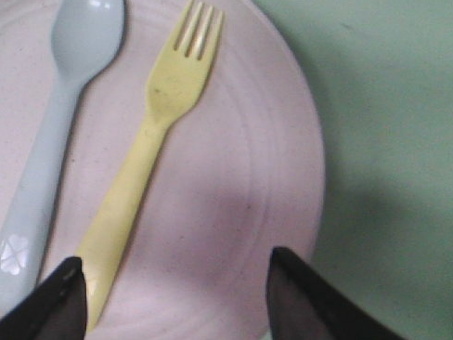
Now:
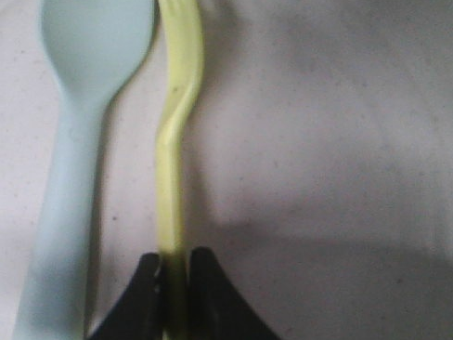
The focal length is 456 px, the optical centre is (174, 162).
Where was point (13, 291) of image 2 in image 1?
out of view
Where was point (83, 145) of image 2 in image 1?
[57, 109]
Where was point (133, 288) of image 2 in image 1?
on the gripper
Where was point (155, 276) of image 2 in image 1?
on the gripper
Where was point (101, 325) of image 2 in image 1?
on the gripper
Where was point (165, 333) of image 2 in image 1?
on the gripper
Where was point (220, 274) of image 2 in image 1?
on the gripper
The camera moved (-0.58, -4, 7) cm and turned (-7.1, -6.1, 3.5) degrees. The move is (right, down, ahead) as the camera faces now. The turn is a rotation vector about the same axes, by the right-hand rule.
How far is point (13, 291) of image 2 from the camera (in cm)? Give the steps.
In image 1: out of view, so can't triangulate
Depth ~ 13.7 cm
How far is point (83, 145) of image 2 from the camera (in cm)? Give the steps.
In image 1: (57, 109)
Lens distortion: small
Without the rotation = (57, 109) rotated by (7.1, 6.1, -3.5) degrees = (101, 58)
Parallax in y = 58 - 145 = -87 px
Pixels from centre = 58 - 162 = -104 px
Depth = (focal length * move down - pixels from centre * move ahead) / parallax = (456 * (-4) - (-104) * 7) / (-87) = (-1824 - (-728)) / (-87) = -1096 / (-87) = 12.6 cm
